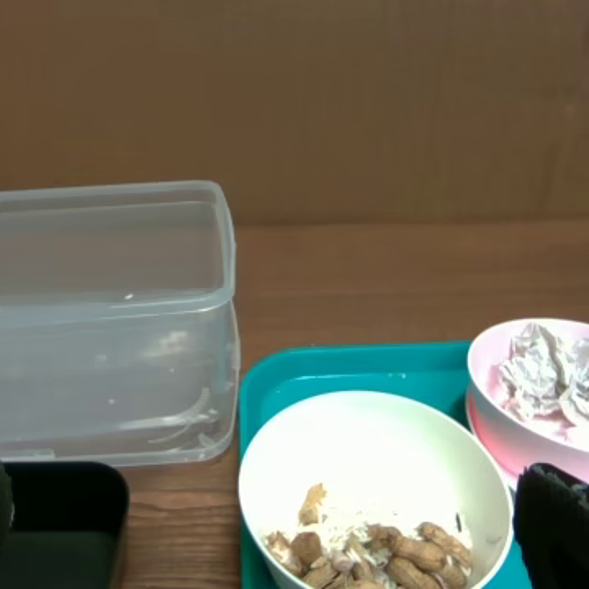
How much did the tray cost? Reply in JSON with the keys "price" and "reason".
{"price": null, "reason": "The photo doesn't show what the tray cost."}

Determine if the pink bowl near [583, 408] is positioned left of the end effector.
No

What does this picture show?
A white bowl holding peanuts and bits of shell sits on a wooden surface with a pinkish bowl of crumpled silvery-white material and a clear plastic container nearby.

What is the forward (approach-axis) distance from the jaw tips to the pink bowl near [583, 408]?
17.5 cm

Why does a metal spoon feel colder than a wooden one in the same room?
Metal conducts heat away from your hand faster than wood does.

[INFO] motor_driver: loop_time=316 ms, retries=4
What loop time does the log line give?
The log line gives a loop time of 316 ms.

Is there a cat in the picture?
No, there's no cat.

